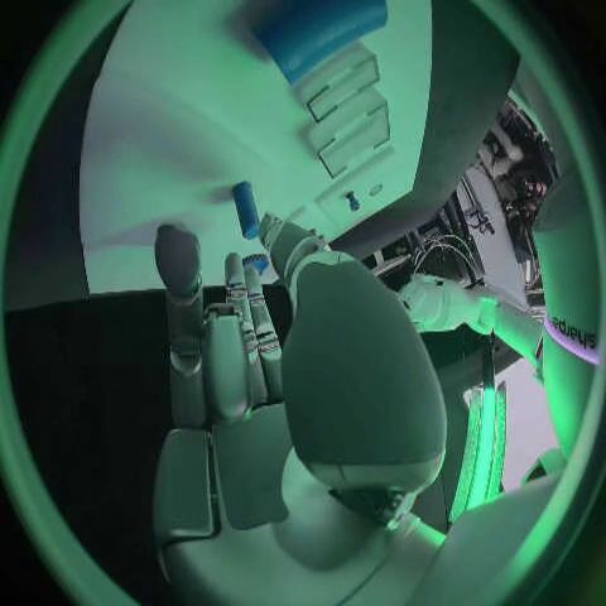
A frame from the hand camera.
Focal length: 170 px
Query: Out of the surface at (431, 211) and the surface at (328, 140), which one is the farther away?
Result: the surface at (431, 211)
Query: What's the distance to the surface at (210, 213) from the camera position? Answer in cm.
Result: 14.2 centimetres
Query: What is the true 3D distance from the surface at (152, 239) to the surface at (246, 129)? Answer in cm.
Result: 11.6 centimetres
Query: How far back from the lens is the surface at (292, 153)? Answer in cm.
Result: 12.6 centimetres
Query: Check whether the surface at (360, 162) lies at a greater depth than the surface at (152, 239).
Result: yes
